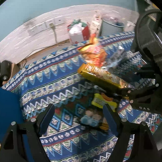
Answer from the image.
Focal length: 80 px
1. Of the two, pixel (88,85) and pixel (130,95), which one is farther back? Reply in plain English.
Pixel (88,85).
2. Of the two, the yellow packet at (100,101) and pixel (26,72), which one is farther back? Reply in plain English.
Pixel (26,72).
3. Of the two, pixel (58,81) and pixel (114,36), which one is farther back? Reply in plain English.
Pixel (114,36).
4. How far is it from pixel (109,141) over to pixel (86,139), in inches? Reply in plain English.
Looks like 2.4 inches.
